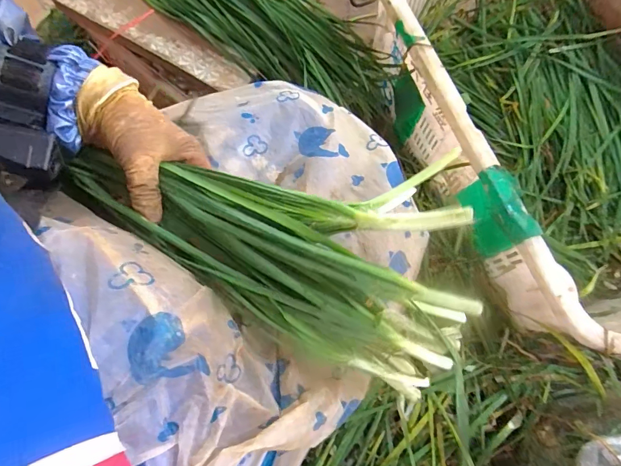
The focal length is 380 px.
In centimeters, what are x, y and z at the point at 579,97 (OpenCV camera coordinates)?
(48.3, -24.3, 68.4)

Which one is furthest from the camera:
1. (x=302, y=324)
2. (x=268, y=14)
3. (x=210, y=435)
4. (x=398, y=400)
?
(x=268, y=14)

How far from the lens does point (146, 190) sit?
0.297 meters

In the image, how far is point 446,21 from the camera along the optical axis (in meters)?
0.758

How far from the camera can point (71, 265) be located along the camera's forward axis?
241mm

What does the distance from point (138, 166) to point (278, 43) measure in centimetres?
43.4

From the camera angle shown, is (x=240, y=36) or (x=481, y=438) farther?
(x=240, y=36)

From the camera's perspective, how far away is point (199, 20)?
2.130 feet

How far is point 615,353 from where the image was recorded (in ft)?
1.416

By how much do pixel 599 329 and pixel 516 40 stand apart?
21.29 inches

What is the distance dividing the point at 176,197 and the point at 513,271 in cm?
47.3

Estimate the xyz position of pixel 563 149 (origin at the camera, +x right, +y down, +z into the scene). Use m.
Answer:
(0.426, -0.140, 0.642)

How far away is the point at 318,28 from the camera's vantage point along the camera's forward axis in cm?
64.0

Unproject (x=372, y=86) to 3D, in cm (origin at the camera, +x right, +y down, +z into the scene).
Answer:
(11.0, -25.9, 66.9)

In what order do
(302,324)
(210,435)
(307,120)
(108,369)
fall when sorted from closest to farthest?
(108,369) < (210,435) < (302,324) < (307,120)

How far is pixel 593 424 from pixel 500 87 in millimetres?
576

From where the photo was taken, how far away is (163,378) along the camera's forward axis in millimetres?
232

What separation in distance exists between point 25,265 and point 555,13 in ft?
2.985

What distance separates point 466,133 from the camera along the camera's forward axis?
19.76 inches

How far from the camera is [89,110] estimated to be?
287 mm

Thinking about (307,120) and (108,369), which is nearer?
(108,369)

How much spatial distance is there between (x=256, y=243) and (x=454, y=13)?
741mm

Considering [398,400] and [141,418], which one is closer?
[141,418]
